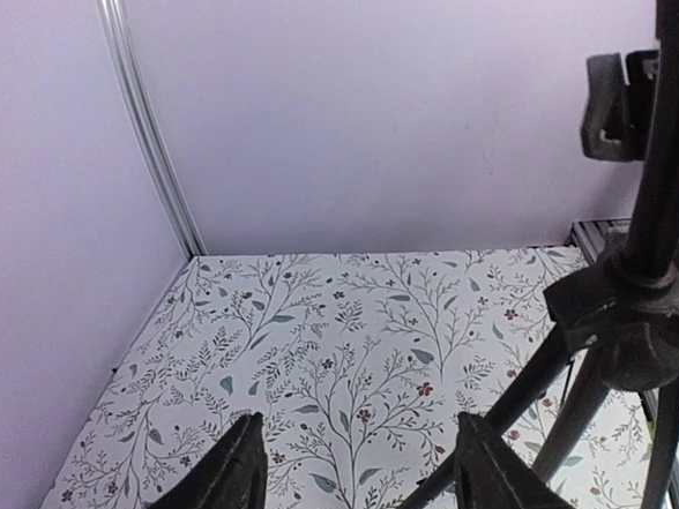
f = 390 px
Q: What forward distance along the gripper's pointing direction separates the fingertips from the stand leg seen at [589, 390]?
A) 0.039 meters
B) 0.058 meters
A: A) 0.039 meters
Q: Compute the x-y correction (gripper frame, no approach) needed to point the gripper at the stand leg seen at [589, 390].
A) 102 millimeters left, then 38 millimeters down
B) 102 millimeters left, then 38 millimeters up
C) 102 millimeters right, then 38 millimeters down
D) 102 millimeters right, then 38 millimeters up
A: C) 102 millimeters right, then 38 millimeters down
